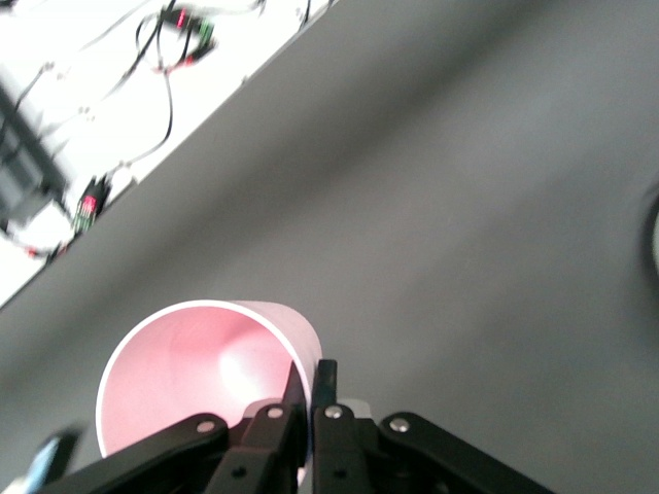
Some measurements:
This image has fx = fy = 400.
Point (41, 161) — depth?
A: 0.632 m
B: 0.175 m
C: 0.333 m
-> A
Compute the depth difference, point (65, 287) minus point (452, 184).
A: 0.077 m
B: 0.160 m
C: 0.111 m
D: 0.230 m
-> C
Is the gap between the camera and point (169, 248) smaller than 0.25 m?
A: Yes
B: No
-> B
Find the distance between point (420, 356) and the camera.
A: 0.565 m
B: 0.338 m
C: 0.945 m
-> A
